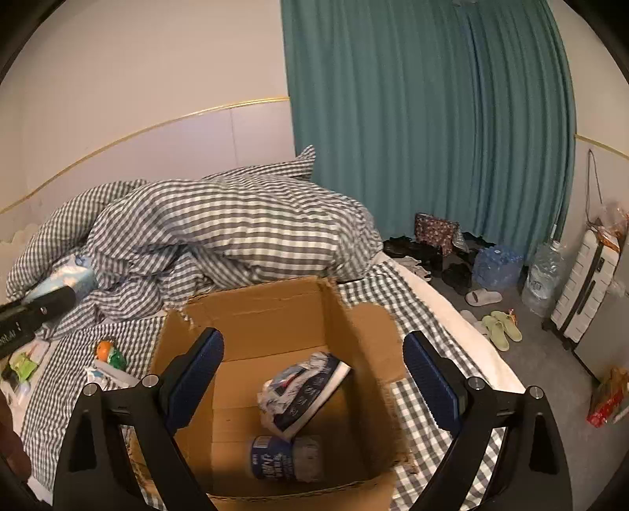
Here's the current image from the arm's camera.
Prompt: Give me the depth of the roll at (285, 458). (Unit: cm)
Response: 19.9 centimetres

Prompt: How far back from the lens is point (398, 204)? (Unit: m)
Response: 1.743 metres

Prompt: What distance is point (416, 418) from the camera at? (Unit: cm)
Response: 27.0 centimetres

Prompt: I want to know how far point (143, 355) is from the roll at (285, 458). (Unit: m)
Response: 0.422 metres

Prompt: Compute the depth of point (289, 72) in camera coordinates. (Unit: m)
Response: 1.054 metres

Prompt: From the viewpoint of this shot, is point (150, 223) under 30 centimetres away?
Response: nope

